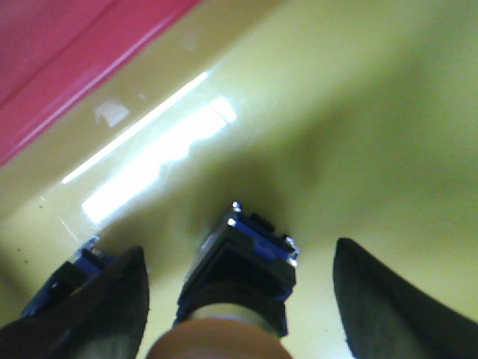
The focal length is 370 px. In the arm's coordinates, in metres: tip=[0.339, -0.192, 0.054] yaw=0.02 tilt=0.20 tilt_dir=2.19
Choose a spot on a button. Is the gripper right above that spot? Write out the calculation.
Button: pixel (249, 258)
Where the gripper would land: (246, 272)
Offset right in the picture ≈ 0.001 m
Offset up in the picture ≈ 0.002 m
Picture right, in the arm's axes = (cos(yaw), sin(yaw)) = (cos(0.02), sin(0.02)) = (1.000, 0.020)
Picture up, in the arm's axes = (-sin(yaw), cos(yaw)) = (-0.020, 1.000)
Move = offset right × picture right + offset up × picture up = 0.001 × (1.000, 0.020) + 0.002 × (-0.020, 1.000) = (0.001, 0.002) m
Goal = tip + move = (0.339, -0.192) + (0.001, 0.002) = (0.340, -0.190) m
Distance to move = √(0.001² + 0.002²) = 0.002 m
Lined up (within 0.02 m)? 0.002 < 0.02, so yes
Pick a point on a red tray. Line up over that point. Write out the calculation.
Red tray: pixel (52, 60)
Where the gripper would land: (246, 272)
Offset right in the picture ≈ -0.076 m
Offset up in the picture ≈ 0.070 m
Picture right, in the arm's axes = (cos(yaw), sin(yaw)) = (cos(0.02), sin(0.02)) = (1.000, 0.020)
Picture up, in the arm's axes = (-sin(yaw), cos(yaw)) = (-0.020, 1.000)
Move = offset right × picture right + offset up × picture up = -0.076 × (1.000, 0.020) + 0.070 × (-0.020, 1.000) = (-0.077, 0.068) m
Goal = tip + move = (0.339, -0.192) + (-0.077, 0.068) = (0.262, -0.124) m
Distance to move = √((-0.077)² + 0.068²) = 0.103 m
Lined up already (within 0.02 m)? 0.103 ≥ 0.02, so no
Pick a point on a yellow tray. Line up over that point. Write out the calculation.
Yellow tray: pixel (358, 134)
Where the gripper would land: (246, 272)
Offset right in the picture ≈ 0.041 m
Offset up in the picture ≈ 0.038 m
Picture right, in the arm's axes = (cos(yaw), sin(yaw)) = (cos(0.02), sin(0.02)) = (1.000, 0.020)
Picture up, in the arm's axes = (-sin(yaw), cos(yaw)) = (-0.020, 1.000)
Move = offset right × picture right + offset up × picture up = 0.041 × (1.000, 0.020) + 0.038 × (-0.020, 1.000) = (0.040, 0.039) m
Goal = tip + move = (0.339, -0.192) + (0.040, 0.039) = (0.379, -0.153) m
Distance to move = √(0.040² + 0.039²) = 0.056 m
Lined up already (within 0.02 m)? 0.056 ≥ 0.02, so no
